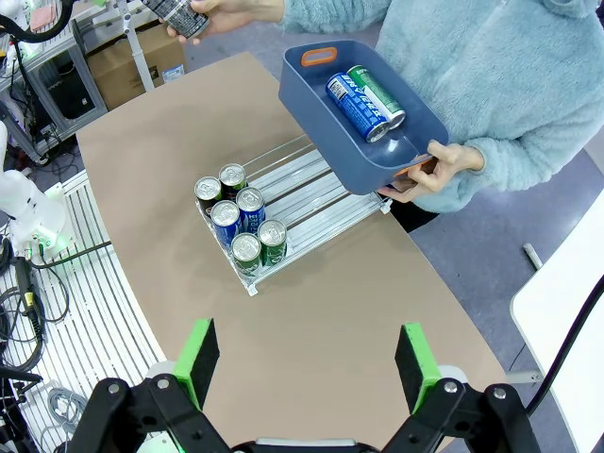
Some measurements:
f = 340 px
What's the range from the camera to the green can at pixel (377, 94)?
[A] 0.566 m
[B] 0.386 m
[A] 0.566 m

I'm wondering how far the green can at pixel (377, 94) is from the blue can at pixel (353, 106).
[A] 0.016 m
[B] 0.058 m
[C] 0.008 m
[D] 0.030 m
[B] 0.058 m

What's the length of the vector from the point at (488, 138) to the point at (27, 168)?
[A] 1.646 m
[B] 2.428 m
[B] 2.428 m

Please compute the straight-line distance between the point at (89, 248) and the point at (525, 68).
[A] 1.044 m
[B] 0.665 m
[A] 1.044 m

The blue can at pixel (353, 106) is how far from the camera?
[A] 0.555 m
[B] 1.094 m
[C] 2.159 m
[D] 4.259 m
[A] 0.555 m

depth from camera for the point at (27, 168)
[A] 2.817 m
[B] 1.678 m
[B] 1.678 m

